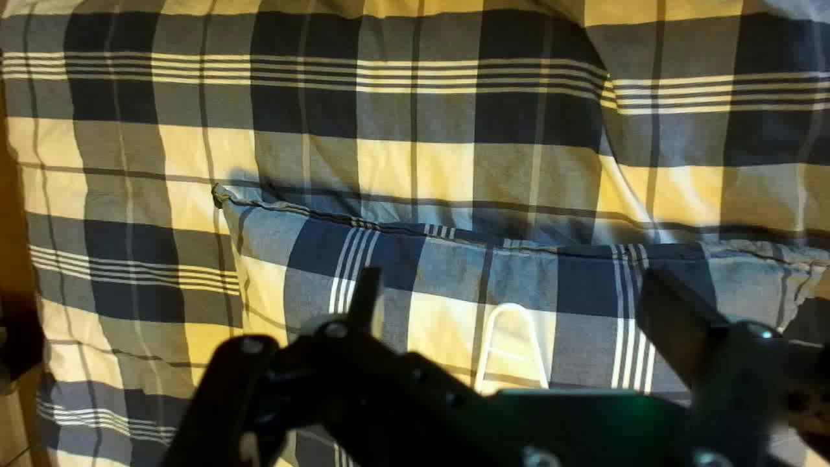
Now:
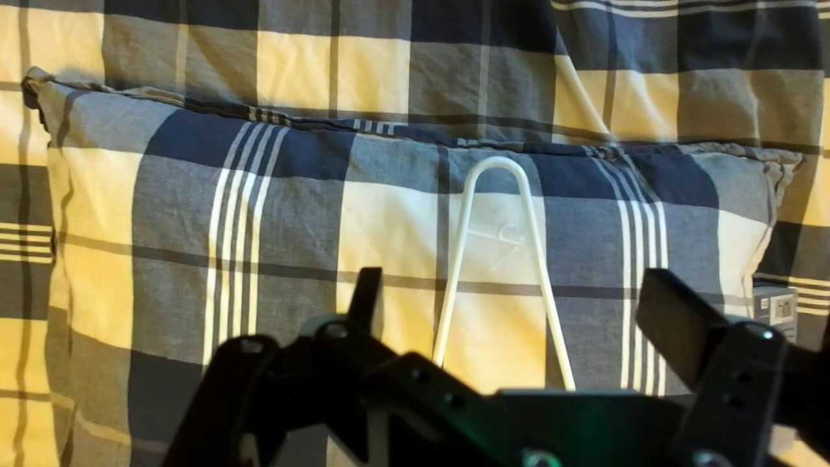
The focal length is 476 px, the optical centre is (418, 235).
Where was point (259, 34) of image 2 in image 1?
[358, 141]
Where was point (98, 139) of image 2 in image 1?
[260, 253]
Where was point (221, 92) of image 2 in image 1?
[334, 184]
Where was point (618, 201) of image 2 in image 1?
[619, 319]
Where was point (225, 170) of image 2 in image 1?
[336, 278]
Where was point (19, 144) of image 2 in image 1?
[214, 220]
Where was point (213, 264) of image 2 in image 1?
hidden
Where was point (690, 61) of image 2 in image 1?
[737, 156]
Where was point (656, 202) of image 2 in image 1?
hidden
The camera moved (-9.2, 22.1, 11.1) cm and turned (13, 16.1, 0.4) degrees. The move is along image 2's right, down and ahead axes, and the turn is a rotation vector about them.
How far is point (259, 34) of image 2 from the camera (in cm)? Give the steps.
Match in image 1: (358, 141)
Lens distortion: small
Without the rotation = (358, 141) rotated by (-13, -16.1, -0.4) degrees = (215, 249)
Shift in y = 249 − 34 = 215 px
Pixels from centre = 249 − 235 = 14 px
Depth = (focal length × move down − pixels from centre × move ahead) ÷ shift = (476 × 22.1 − 14 × 11.1) ÷ 215 = (10519.6 − 155.4) ÷ 215 = 10364.2 ÷ 215 = 48.2 cm
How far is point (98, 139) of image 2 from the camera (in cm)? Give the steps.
Match in image 1: (260, 253)
Lens distortion: small
Without the rotation = (260, 253) rotated by (-13, -16.1, -0.4) degrees = (81, 378)
Shift in y = 378 − 139 = 239 px
Pixels from centre = 378 − 235 = 143 px
Depth = (focal length × move down − pixels from centre × move ahead) ÷ shift = (476 × 22.1 − 143 × 11.1) ÷ 239 = (10519.6 − 1587.3) ÷ 239 = 8932.3 ÷ 239 = 37.4 cm
